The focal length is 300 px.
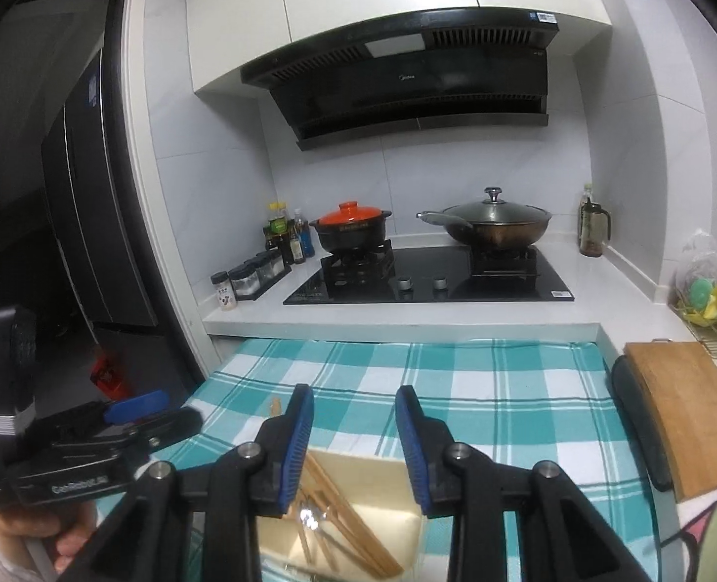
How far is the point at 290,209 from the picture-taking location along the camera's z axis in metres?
1.236

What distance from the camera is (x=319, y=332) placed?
0.701m

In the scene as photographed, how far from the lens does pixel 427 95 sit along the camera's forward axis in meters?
0.776

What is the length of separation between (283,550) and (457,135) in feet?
3.825

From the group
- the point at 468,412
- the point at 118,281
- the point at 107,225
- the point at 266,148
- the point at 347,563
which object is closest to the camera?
the point at 347,563

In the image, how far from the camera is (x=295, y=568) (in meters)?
0.172

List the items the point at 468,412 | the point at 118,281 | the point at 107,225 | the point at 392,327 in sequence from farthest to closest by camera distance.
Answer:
the point at 118,281 > the point at 107,225 > the point at 392,327 > the point at 468,412

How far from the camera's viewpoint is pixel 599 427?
1.065 ft

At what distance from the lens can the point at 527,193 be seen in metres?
0.928

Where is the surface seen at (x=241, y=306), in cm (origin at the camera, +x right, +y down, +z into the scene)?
(-35.3, 4.5, 87.0)

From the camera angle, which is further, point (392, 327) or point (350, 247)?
point (350, 247)

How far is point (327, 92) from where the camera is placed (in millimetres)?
816

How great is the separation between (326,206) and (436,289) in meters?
0.657

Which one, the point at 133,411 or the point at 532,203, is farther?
the point at 532,203

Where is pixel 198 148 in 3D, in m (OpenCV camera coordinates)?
(-0.501, -0.462, 0.794)

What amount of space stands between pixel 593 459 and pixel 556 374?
0.643ft

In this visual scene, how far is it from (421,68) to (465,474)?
38.16 inches

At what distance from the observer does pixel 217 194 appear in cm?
88.9

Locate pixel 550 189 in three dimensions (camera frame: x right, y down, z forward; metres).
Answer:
(0.686, -0.377, 0.890)

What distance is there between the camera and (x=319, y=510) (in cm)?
25.4

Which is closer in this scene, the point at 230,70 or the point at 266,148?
the point at 230,70

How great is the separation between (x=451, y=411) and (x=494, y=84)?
892mm

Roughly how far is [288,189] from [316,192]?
0.428ft
